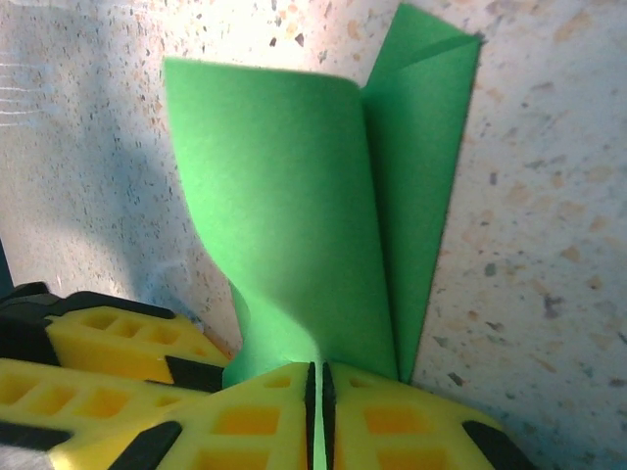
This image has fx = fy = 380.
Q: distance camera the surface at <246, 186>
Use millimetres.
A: I'd say 67 mm.
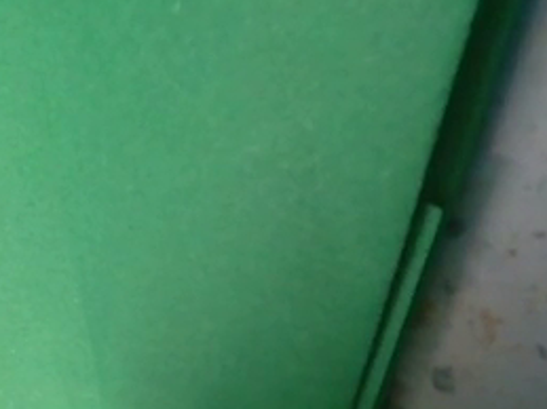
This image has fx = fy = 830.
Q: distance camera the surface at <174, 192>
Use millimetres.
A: I'd say 72 mm.
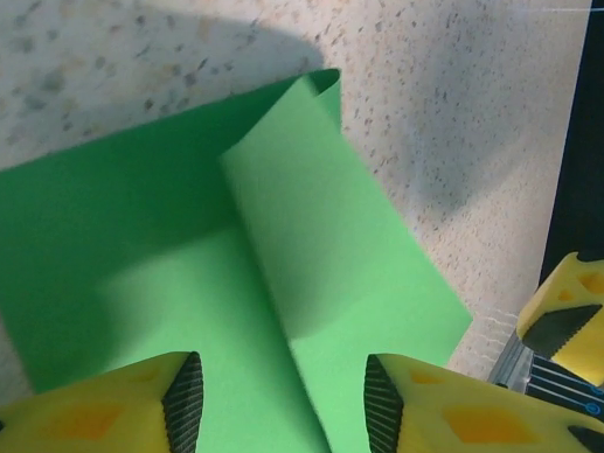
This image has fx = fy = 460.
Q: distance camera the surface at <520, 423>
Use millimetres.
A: I'd say 66 mm.
